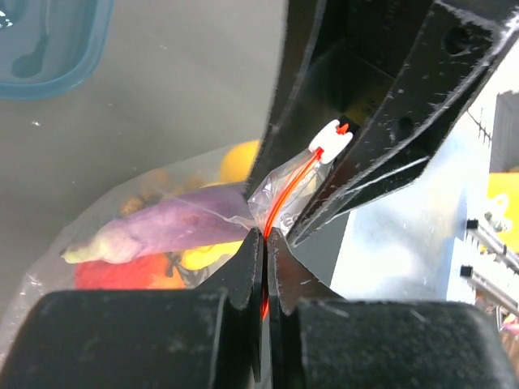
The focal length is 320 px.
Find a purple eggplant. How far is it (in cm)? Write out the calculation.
Position in the image: (212, 215)
Edges: (151, 207), (160, 252)
Span in the image = √((160 - 151)² + (252 - 207)²) = 46 px
Actual span ≈ 2.9 cm
Distance = focal length × actual span / span in the image = 320 × 2.9 / 46 = 20.2 cm
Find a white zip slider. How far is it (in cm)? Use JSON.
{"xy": [332, 141], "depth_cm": 16.3}
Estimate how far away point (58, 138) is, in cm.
33.8
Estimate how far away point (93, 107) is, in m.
0.361
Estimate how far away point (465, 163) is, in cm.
84.6
